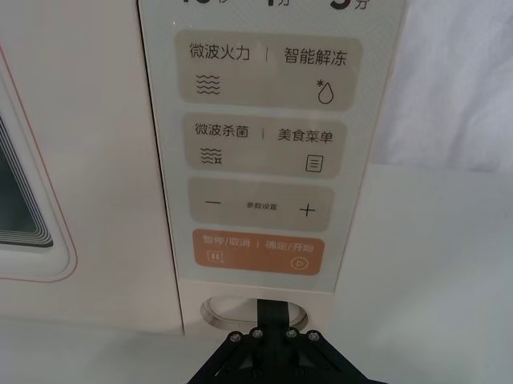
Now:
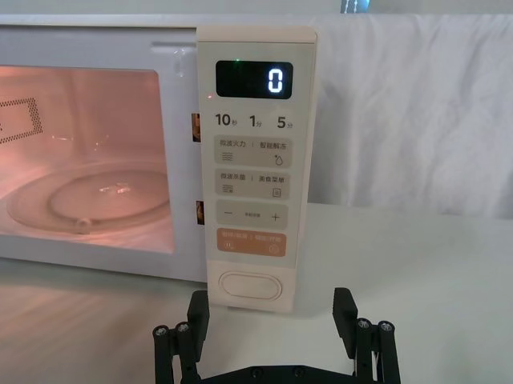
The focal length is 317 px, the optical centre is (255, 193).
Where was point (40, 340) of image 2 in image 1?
out of view
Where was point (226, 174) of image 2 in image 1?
[207, 126]
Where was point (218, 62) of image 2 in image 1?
out of view
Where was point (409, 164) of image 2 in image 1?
[440, 108]
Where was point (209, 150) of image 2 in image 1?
[166, 69]
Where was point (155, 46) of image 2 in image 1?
out of view
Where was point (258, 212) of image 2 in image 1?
[274, 201]
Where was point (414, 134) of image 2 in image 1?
[453, 68]
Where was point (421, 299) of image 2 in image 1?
[493, 305]
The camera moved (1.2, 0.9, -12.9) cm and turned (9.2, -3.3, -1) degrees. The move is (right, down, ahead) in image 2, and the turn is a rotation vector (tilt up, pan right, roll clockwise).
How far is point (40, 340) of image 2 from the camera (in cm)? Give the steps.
Match in image 1: out of view, so can't triangulate
Depth by eye: about 27.3 cm
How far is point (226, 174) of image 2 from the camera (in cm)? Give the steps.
Match in image 1: (207, 126)
Lens distortion: small
Corrected for the turn = (207, 126) rotated by (-9.2, 3.3, 1) degrees = (227, 178)
Disparity in y = 178 - 174 = 4 px, too small to triangulate
Depth by eye: about 24.5 cm
